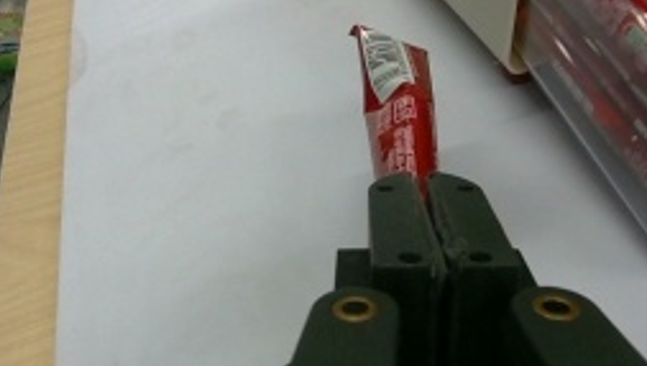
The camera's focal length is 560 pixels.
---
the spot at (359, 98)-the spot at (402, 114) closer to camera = the spot at (402, 114)
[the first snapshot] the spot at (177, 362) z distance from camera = 174 millimetres
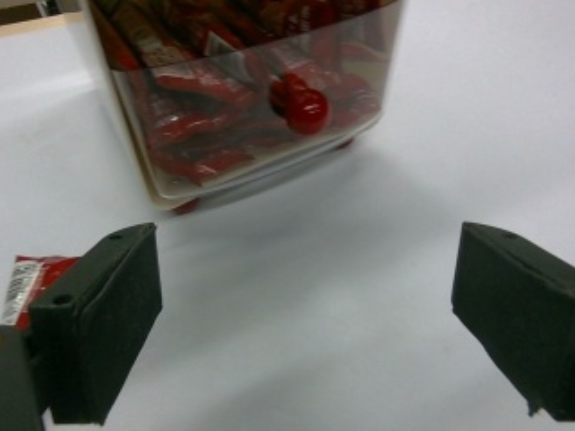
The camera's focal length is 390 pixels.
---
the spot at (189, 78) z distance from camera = 140 millimetres
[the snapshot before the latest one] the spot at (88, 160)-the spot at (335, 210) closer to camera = the spot at (335, 210)
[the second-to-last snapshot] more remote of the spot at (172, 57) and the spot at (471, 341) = the spot at (172, 57)
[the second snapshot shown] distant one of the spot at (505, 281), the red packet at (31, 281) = the red packet at (31, 281)
